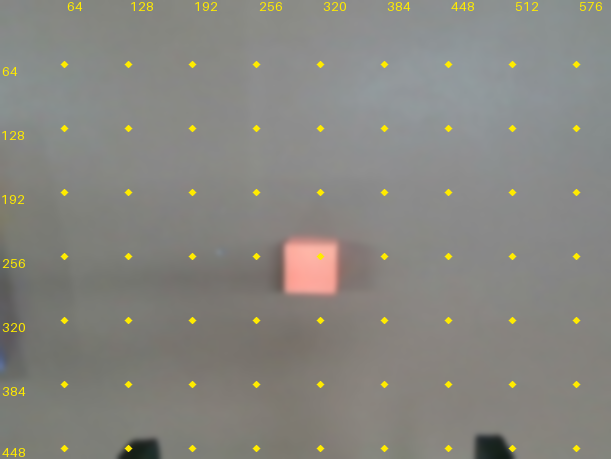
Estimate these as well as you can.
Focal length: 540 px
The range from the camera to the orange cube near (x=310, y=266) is 0.645 m.
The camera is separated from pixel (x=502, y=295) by 0.686 m.
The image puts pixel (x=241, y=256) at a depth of 0.711 m.
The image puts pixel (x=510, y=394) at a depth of 0.703 m.
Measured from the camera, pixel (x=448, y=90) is 0.658 m away.
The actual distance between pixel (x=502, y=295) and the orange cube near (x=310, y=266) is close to 0.261 m.
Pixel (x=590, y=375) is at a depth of 0.688 m.
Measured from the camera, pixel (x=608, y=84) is 0.637 m away.
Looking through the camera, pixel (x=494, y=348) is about 0.696 m away.
